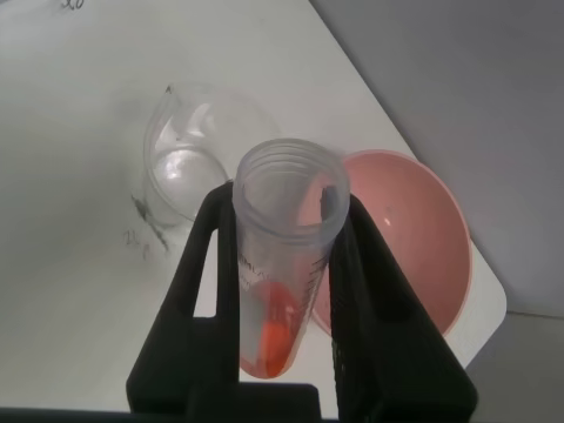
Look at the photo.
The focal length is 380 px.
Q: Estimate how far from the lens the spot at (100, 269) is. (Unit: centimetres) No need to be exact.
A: 27
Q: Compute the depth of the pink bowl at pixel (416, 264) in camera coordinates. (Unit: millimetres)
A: 333
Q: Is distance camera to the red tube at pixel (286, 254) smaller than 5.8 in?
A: Yep
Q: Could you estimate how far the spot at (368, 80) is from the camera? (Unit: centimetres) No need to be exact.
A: 38
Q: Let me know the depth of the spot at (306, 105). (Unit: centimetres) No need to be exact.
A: 36
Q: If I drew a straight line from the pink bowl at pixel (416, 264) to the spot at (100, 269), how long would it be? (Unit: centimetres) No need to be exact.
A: 25
